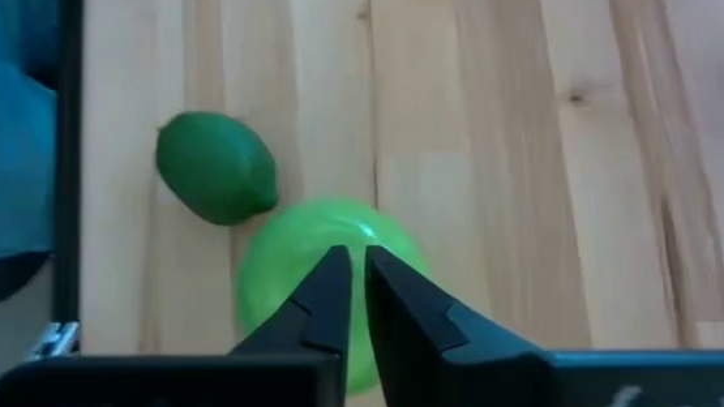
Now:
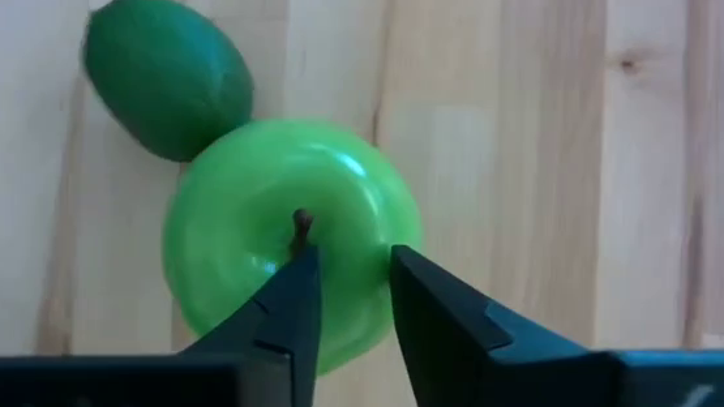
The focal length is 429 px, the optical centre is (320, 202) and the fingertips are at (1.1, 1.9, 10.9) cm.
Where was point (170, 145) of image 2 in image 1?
[219, 214]
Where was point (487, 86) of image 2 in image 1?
[460, 135]
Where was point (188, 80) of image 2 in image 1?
[228, 168]
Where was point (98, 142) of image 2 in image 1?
[169, 219]
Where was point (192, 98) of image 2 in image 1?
[231, 180]
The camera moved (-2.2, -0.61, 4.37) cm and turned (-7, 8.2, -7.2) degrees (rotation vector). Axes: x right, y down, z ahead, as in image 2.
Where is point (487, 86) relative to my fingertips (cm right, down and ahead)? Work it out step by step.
Same point in image 1: (460, 135)
Lens distortion: small
Without the rotation = (460, 135) rotated by (7, -8.2, 7.2) degrees = (408, 98)
Shift in x = 408 − 487 = -79 px
Pixels from centre = 408 − 320 = 88 px
Depth = (focal length × move right − pixels from centre × move ahead) ÷ shift = (429 × (-2.2) − 88 × 4.37) ÷ (-79) = (-943.8 − 384.56) ÷ (-79) = -1328.36 ÷ (-79) = 16.8 cm
Right of the camera = (x − centre x) × depth ÷ focal length = (487 − 320) × 16.8 ÷ 429 = 6.5 cm
Down from the camera = (y − centre y) × depth ÷ focal length = (86 − 202) × 16.8 ÷ 429 = -4.5 cm
Offset = (right, down, depth) − fingertips = (6.5, -4.5, 16.8) − (1.1, 1.9, 10.9) = (5.4, -6.4, 5.9) cm
Is that point where the fingertips would close? no
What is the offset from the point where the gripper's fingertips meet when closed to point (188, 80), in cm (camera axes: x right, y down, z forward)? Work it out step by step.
Same point in image 1: (228, 168)
Lens distortion: small
Without the rotation = (228, 168) rotated by (7, -8.2, 7.2) degrees = (168, 96)
Shift in x = 168 − 188 = -20 px
Pixels from centre = 168 − 320 = -152 px
Depth = (focal length × move right − pixels from centre × move ahead) ÷ shift = (429 × (-2.2) − (-152) × 4.37) ÷ (-20) = (-943.8 − (-664.24)) ÷ (-20) = -279.56 ÷ (-20) = 14.0 cm
Right of the camera = (x − centre x) × depth ÷ focal length = (188 − 320) × 14.0 ÷ 429 = -4.3 cm
Down from the camera = (y − centre y) × depth ÷ focal length = (80 − 202) × 14.0 ÷ 429 = -4.0 cm
Offset = (right, down, depth) − fingertips = (-4.3, -4.0, 14.0) − (1.1, 1.9, 10.9) = (-5.4, -5.9, 3.1) cm
Is that point where the fingertips would close? no
